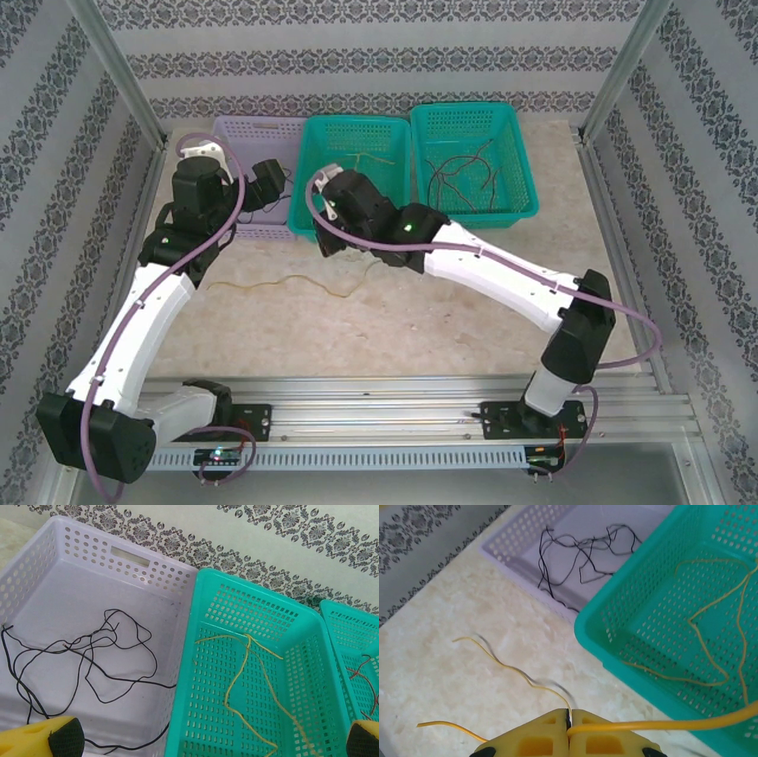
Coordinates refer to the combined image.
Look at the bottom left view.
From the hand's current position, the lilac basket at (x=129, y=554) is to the left.
